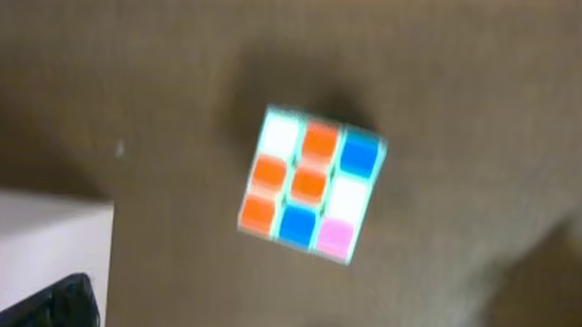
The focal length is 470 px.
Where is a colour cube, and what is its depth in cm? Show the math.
Position in the image: (319, 158)
Edges: (291, 245), (329, 122)
Apparent size = sqrt((329 - 291)^2 + (245 - 122)^2) = 129 px
True size ≈ 6.0 cm
Distance from the camera = focal length * true size / apparent size = 470 * 6.0 / 129 = 21.9 cm
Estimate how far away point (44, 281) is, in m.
0.232
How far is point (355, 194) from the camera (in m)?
0.214
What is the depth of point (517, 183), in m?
0.258
